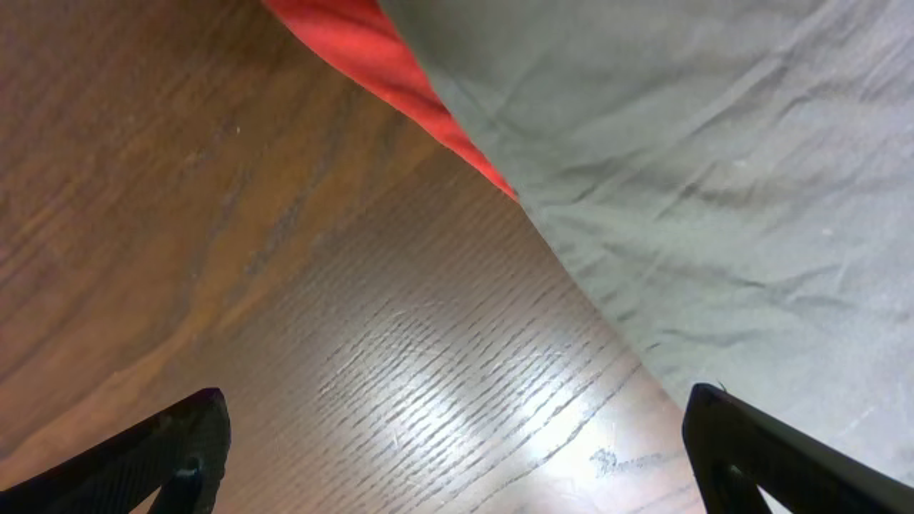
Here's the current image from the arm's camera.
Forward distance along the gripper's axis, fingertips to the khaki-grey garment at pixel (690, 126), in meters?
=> 0.127 m
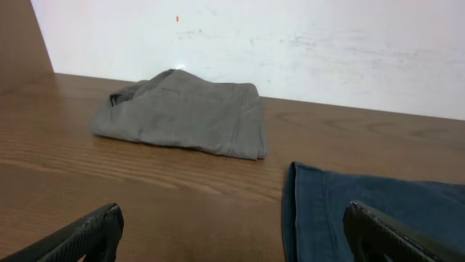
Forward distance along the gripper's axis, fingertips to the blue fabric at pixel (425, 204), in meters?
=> 0.166 m
